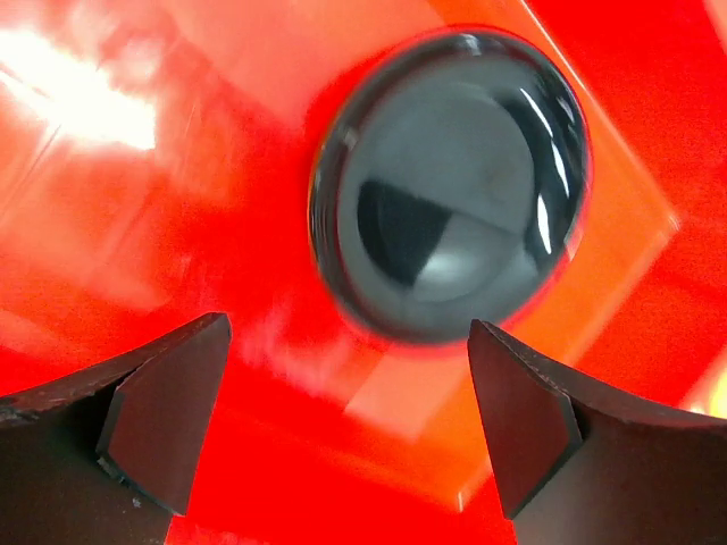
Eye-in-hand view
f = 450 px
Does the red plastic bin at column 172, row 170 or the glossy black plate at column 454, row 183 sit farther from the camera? The glossy black plate.
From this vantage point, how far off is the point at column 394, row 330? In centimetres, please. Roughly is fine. 23 centimetres.
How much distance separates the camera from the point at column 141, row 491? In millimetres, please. 94 millimetres.
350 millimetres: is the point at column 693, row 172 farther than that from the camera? No.
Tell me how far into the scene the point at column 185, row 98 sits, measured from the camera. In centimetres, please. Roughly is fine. 18 centimetres.
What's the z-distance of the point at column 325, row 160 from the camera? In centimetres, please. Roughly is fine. 19 centimetres.
